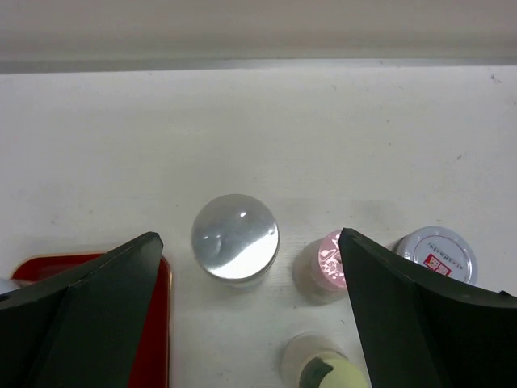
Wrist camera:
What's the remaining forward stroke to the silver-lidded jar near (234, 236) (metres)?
approximately 0.032 m

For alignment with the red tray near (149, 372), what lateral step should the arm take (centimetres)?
left 10.4 cm

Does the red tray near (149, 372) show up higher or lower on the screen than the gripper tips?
lower

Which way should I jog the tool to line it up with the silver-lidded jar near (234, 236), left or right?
left

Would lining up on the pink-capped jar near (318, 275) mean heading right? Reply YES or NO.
YES

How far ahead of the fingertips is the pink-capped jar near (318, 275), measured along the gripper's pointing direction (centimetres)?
approximately 3.3 cm

